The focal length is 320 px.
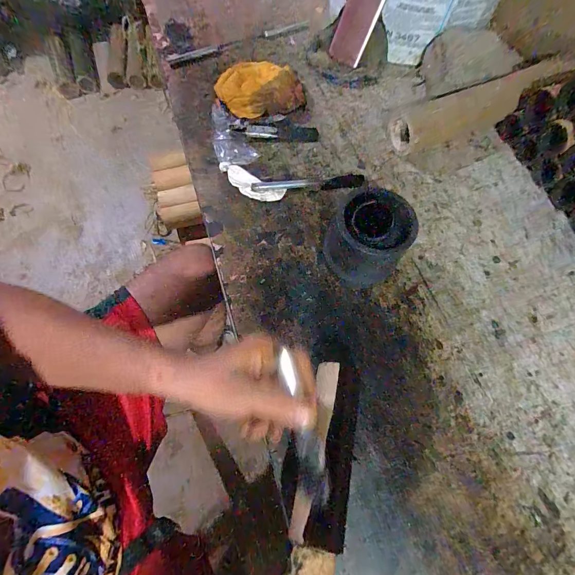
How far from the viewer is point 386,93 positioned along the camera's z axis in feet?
2.037

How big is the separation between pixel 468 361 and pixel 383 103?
1.597 ft

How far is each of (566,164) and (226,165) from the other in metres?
0.534

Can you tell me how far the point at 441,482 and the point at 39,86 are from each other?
68.07 inches

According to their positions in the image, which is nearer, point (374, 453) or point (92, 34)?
point (374, 453)

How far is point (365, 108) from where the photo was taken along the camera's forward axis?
61.1 centimetres

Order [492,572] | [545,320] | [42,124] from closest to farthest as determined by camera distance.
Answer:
[492,572] → [545,320] → [42,124]

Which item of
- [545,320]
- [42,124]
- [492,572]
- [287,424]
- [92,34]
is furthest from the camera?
[42,124]

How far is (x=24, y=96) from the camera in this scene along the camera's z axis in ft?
4.060

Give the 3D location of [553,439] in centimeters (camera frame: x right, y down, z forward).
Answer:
(33.0, 18.9, 39.9)

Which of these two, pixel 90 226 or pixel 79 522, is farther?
pixel 90 226

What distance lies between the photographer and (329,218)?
0.503 metres

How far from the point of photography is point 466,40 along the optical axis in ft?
1.832

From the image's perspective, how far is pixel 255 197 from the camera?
51.5 centimetres

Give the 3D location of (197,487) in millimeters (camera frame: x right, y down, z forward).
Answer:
(-230, 514, 825)

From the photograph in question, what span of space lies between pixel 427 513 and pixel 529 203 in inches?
19.49

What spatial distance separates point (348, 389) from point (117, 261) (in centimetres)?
93.1

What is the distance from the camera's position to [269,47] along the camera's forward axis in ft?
2.236

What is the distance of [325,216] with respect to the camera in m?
0.504

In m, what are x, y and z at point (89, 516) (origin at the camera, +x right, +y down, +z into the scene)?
(-0.191, 0.221, 0.311)

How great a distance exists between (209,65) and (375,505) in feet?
2.566

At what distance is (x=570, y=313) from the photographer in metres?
0.462

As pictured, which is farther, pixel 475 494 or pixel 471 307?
pixel 471 307
